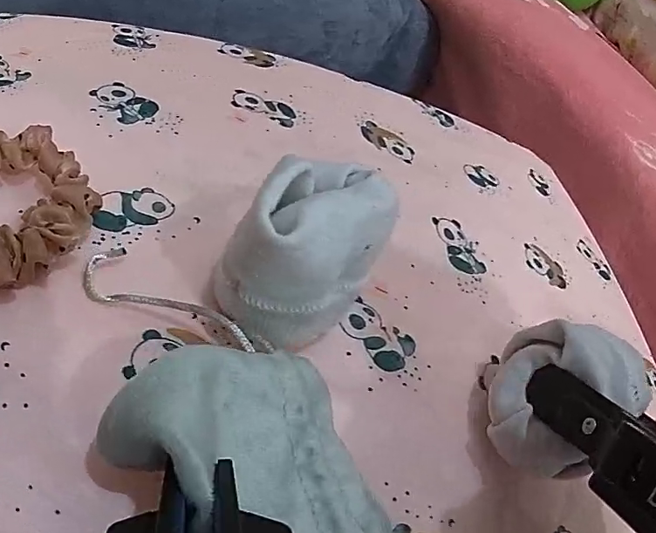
| nearer item, the spot at x=387, y=365 vs the spot at x=241, y=363 | the spot at x=241, y=363 |
| nearer item, the spot at x=548, y=269 vs the spot at x=243, y=364 | the spot at x=243, y=364 |
| nearer item, the spot at x=305, y=445 vs the spot at x=647, y=168 | the spot at x=305, y=445 |
| camera depth of the spot at x=75, y=520 | 11.7 cm |
